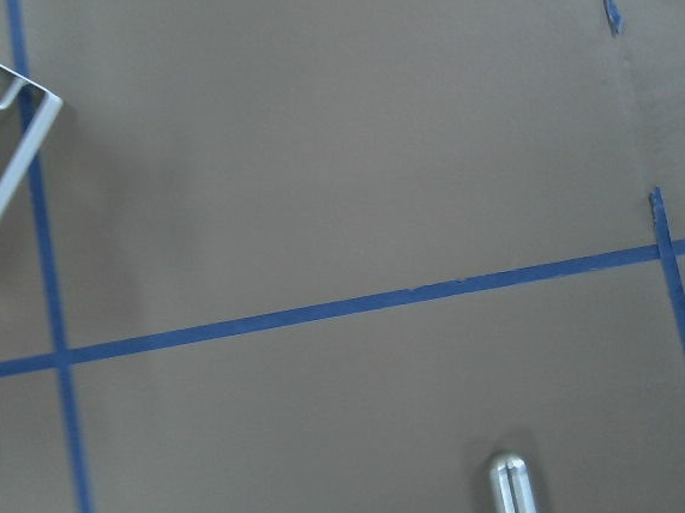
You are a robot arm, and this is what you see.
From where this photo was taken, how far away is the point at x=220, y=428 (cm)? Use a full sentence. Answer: From the lens, the point at x=220, y=428 is about 36.9cm away.
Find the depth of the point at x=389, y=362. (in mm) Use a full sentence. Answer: Measured from the camera, the point at x=389, y=362 is 367mm away.
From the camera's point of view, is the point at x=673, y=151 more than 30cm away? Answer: Yes
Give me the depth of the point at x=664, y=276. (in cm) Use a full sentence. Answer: The point at x=664, y=276 has a depth from the camera of 36.3cm.
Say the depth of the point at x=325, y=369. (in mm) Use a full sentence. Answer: Looking through the camera, the point at x=325, y=369 is about 369mm away.
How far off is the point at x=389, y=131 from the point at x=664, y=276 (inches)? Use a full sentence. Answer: distance from the point at x=664, y=276 to the point at x=389, y=131 is roughly 8.1in
